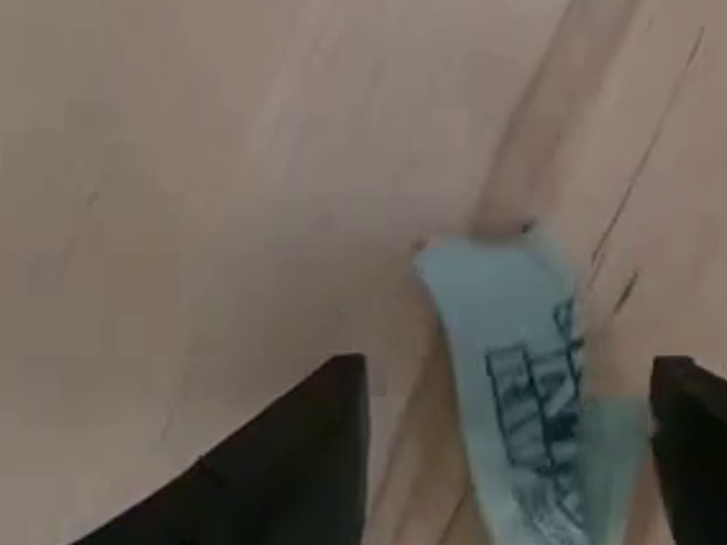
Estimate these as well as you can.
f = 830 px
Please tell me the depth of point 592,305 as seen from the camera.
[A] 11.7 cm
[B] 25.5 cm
[A]
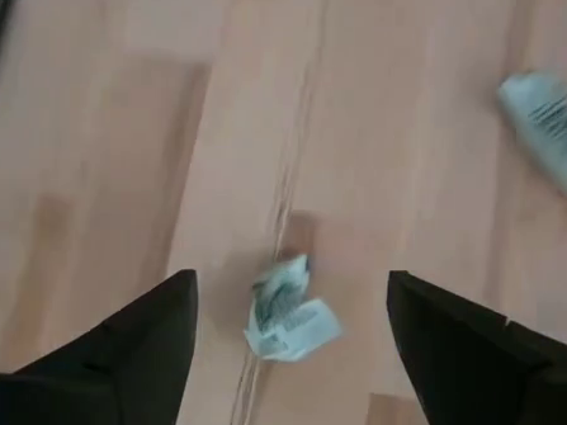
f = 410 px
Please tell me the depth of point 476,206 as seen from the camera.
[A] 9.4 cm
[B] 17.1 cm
[B]
